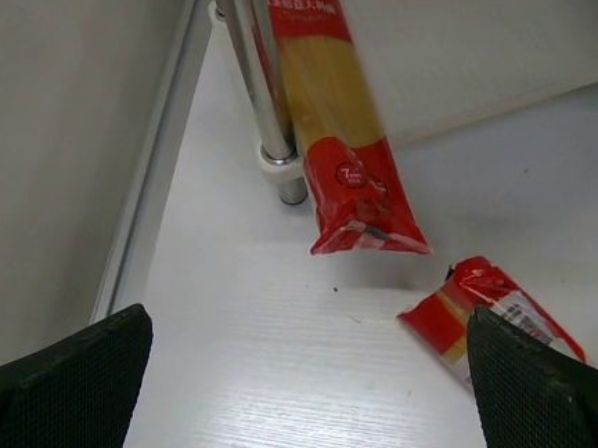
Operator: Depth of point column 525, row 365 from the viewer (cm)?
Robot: 9.8
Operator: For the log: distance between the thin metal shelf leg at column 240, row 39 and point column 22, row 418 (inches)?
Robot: 10.1
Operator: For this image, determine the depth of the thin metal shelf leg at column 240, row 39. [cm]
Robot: 30.6
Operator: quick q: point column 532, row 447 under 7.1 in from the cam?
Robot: Yes.
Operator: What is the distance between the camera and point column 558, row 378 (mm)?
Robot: 88
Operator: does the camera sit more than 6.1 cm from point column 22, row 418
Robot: Yes.
